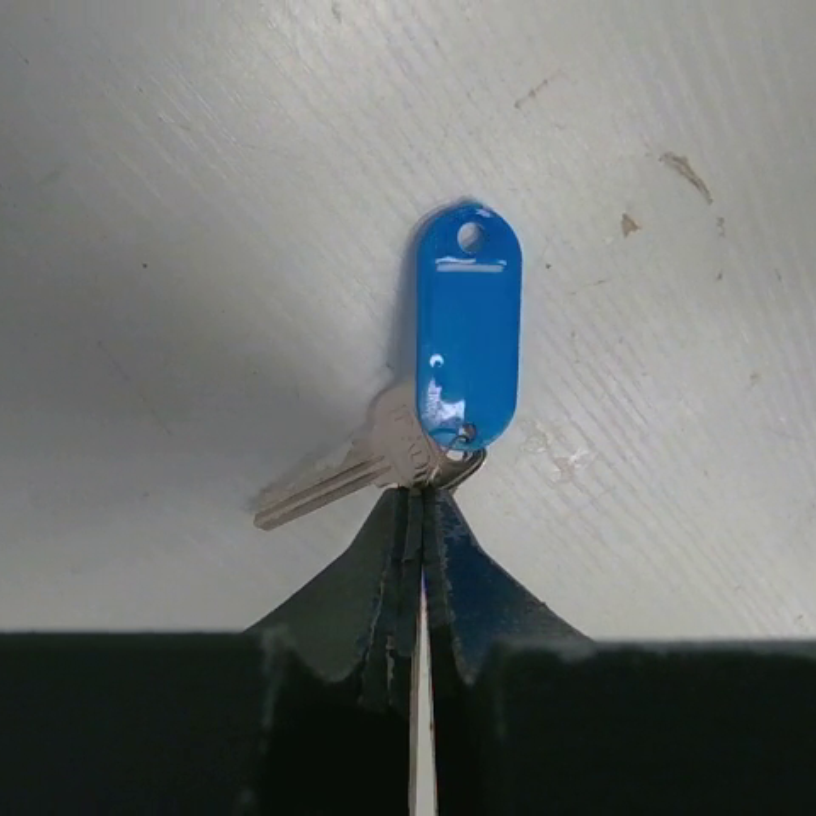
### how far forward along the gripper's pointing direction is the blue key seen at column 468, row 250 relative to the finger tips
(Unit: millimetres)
Along where the gripper points, the separation between its tips and the blue key seen at column 468, row 250 is 35 mm.

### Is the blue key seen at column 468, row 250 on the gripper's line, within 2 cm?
No

